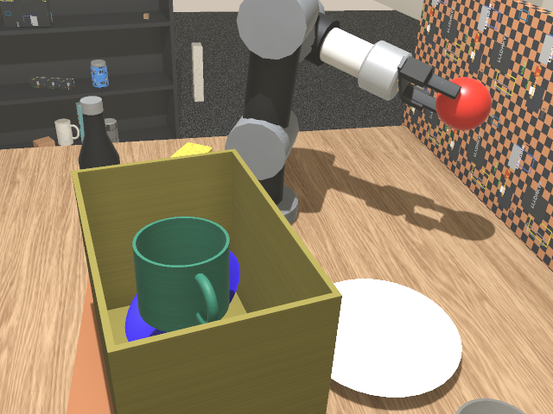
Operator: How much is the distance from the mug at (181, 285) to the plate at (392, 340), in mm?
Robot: 355 mm
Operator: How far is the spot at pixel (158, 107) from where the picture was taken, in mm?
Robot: 2824 mm
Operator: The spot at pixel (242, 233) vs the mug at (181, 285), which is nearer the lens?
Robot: the mug at (181, 285)
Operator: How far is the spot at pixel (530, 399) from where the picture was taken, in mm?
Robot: 687 mm
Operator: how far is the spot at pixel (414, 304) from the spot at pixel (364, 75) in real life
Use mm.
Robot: 342 mm
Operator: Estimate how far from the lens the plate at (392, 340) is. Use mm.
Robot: 756 mm
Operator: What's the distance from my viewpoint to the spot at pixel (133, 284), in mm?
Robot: 776 mm
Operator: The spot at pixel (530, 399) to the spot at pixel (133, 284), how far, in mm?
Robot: 526 mm
